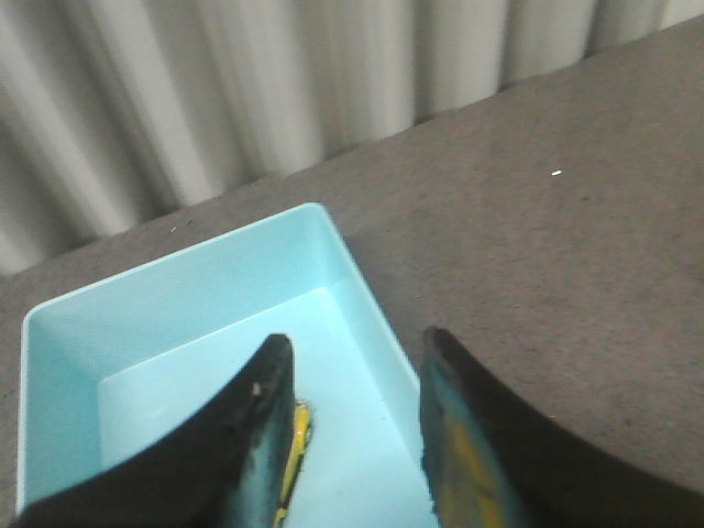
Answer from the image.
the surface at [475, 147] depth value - 634 mm
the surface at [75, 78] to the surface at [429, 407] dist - 503 mm
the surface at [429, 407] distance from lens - 107 mm
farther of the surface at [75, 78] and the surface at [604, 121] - The surface at [604, 121]
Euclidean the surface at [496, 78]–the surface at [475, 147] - 111 mm
